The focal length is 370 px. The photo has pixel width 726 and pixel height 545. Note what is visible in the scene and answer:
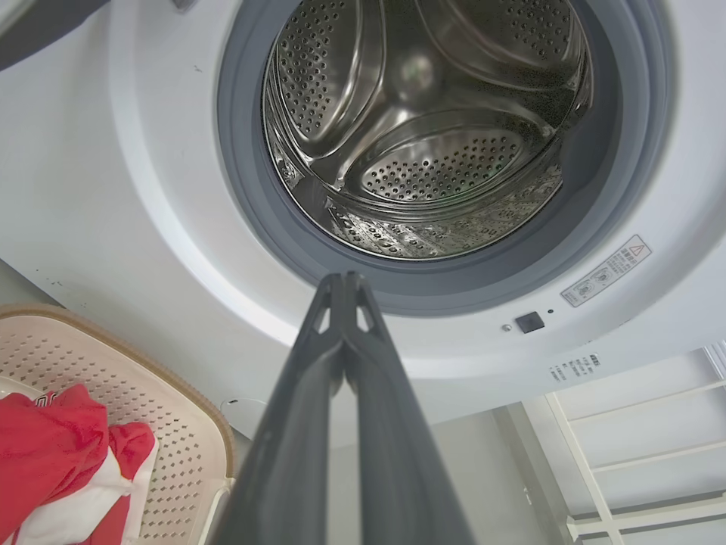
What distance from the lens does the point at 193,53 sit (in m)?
0.271

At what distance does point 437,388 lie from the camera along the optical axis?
0.439 meters

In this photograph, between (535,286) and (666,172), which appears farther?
(535,286)

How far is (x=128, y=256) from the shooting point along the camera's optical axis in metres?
0.375

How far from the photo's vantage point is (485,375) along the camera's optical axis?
1.362 ft

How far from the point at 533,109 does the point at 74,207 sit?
66.6 cm

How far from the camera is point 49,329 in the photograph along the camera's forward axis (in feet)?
1.117

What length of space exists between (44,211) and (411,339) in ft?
1.329

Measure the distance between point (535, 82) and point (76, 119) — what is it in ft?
2.041

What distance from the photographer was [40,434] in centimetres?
31.3

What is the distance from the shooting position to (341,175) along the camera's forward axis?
0.735 m

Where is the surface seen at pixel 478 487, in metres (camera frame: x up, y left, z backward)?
(-0.692, -0.370, -1.212)

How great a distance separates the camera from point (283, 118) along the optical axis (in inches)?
26.73

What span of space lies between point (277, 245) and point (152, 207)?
0.396ft

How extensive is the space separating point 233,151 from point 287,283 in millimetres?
147

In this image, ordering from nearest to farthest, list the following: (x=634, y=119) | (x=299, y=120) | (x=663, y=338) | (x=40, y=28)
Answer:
(x=40, y=28)
(x=634, y=119)
(x=663, y=338)
(x=299, y=120)

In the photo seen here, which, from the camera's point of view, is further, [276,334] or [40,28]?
[276,334]

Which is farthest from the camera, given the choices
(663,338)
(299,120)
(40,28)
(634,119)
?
(299,120)

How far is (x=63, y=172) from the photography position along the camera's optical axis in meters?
0.324

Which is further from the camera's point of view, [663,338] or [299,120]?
[299,120]

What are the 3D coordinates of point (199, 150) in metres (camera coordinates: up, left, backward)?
(0.108, 0.144, -0.319)

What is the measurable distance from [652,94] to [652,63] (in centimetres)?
2.1

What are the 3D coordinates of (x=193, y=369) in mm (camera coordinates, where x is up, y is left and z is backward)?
(-128, 222, -484)
